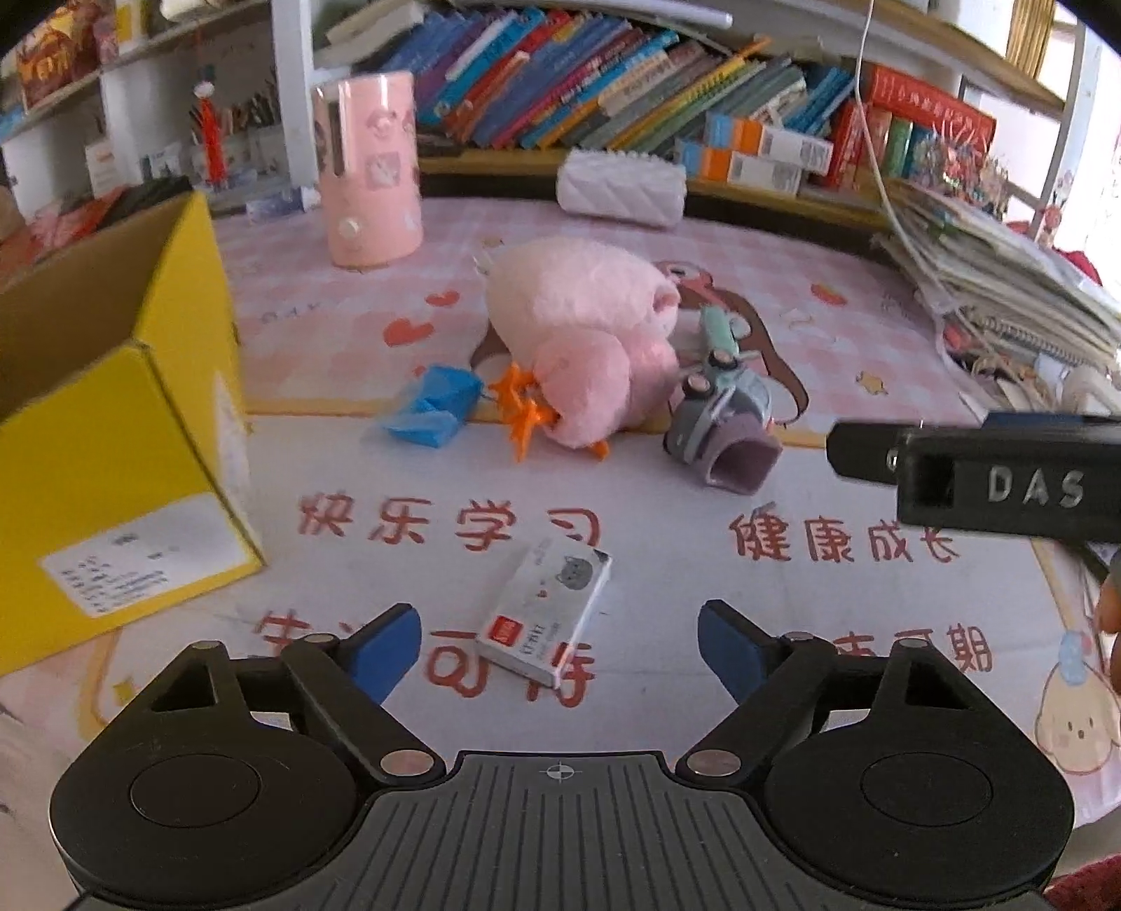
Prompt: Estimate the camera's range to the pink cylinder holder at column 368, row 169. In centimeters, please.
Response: Approx. 32.3 cm

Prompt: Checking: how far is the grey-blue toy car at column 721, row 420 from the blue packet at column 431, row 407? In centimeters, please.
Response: Approx. 13.4 cm

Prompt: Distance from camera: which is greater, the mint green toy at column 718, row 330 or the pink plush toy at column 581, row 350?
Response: The mint green toy

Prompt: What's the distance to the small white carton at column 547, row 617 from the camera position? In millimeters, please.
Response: Approx. 178 mm

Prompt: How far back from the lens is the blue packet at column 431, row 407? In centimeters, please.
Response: Approx. 23.9 cm

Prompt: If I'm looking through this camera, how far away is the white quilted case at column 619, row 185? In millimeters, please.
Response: Approx. 429 mm

